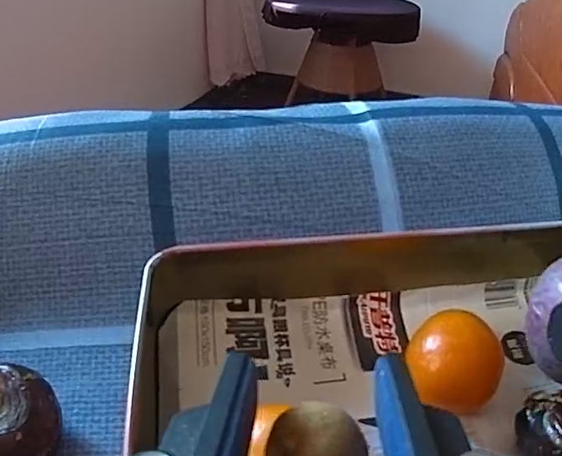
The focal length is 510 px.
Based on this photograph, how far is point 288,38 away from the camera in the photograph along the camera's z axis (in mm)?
2287

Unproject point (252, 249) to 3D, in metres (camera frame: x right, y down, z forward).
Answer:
(-0.010, 0.008, 0.185)

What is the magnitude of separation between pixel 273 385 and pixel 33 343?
10.7 centimetres

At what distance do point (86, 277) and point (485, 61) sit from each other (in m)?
2.301

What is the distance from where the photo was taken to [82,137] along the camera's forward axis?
9.18 inches

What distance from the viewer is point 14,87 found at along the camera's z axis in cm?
128.2

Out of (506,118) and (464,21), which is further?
(464,21)

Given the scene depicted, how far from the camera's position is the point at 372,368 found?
0.629ft

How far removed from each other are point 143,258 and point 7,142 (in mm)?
96

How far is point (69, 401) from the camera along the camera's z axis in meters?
0.178

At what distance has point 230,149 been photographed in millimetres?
237

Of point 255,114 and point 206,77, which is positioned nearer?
point 255,114

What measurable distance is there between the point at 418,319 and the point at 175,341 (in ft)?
0.332

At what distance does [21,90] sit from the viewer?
4.294 ft

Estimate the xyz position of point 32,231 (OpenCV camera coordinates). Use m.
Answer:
(-0.116, 0.001, 0.218)

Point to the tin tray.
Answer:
(154, 338)

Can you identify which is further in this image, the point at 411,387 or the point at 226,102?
the point at 226,102

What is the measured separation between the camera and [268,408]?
0.144 meters
